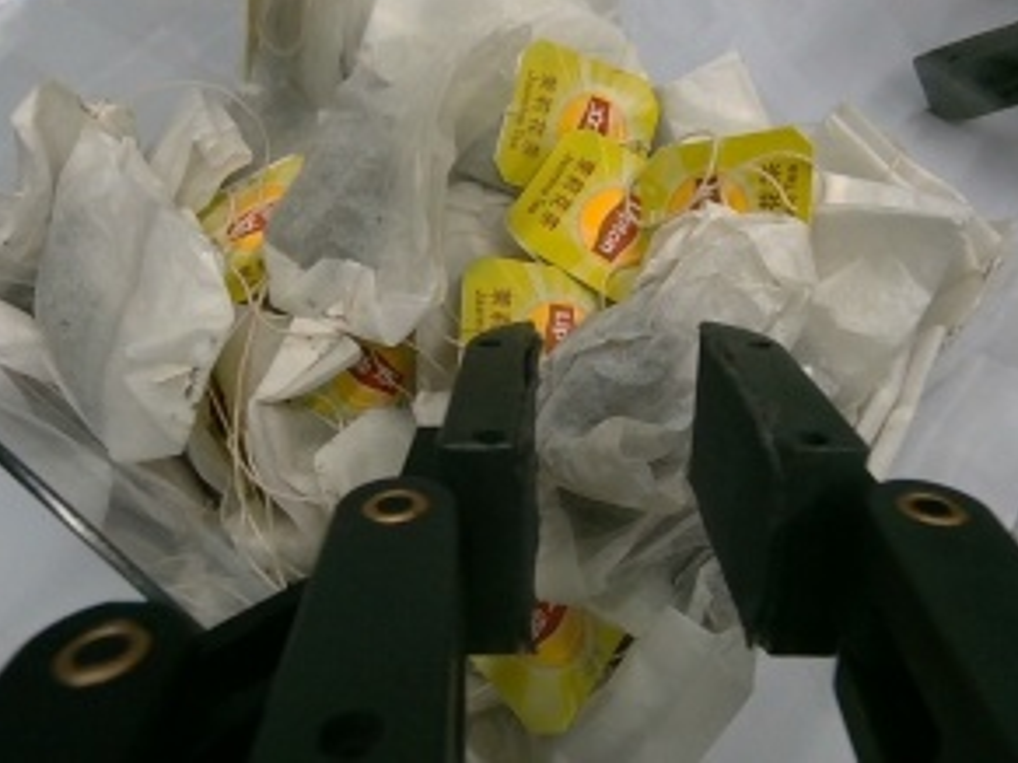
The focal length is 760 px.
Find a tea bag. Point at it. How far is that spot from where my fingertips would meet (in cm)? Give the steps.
Where the fingertips would meet: at (607, 394), depth ≈ 11.4 cm
Tea bag: at (131, 313), depth ≈ 11.7 cm
Forward = object depth − fingertip depth = 11.7 − 11.4 = 0.3 cm
Right of the fingertips ≈ -7.3 cm
Down from the fingertips ≈ -1.2 cm
Total distance = √(forward² + right² + down²) = √(0.3² + (-7.3)² + (-1.2)²) = 7.4 cm
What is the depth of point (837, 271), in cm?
12.4
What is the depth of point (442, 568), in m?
0.061
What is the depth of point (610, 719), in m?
0.103
